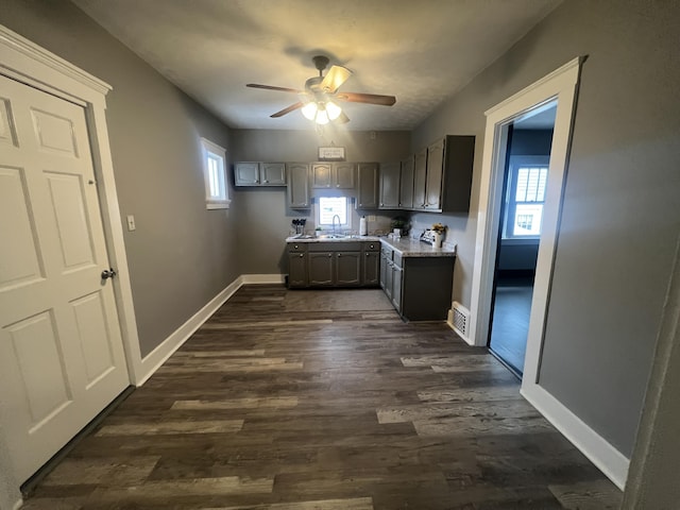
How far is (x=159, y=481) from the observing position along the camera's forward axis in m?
1.44

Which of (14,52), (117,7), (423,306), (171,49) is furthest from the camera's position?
(423,306)

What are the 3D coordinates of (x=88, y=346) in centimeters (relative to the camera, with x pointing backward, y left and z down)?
(-184, 172, 63)

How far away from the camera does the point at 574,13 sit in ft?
5.26

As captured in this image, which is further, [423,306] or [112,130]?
[423,306]

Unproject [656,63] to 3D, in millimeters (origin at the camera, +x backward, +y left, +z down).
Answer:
(-1242, -1457, -884)

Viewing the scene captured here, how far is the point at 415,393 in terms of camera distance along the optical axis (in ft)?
6.86

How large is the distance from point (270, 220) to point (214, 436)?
12.1ft

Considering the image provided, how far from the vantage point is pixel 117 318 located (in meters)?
2.08

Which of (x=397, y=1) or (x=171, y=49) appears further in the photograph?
(x=171, y=49)

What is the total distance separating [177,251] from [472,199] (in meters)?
3.17

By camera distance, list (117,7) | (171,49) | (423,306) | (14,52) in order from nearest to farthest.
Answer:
(14,52)
(117,7)
(171,49)
(423,306)

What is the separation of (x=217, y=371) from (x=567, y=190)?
2.98 m

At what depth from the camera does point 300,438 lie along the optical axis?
67.1 inches

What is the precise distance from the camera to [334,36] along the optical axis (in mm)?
2012

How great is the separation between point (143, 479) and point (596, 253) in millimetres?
2788

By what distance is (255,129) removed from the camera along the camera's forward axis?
458 centimetres

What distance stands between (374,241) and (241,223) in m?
2.41

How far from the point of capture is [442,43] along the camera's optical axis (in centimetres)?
209

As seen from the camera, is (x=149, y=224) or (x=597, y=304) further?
(x=149, y=224)

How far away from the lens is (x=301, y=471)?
1500mm

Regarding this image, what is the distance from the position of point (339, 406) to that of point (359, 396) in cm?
18

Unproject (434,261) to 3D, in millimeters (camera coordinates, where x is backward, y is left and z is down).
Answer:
(-3252, -1135, 83)
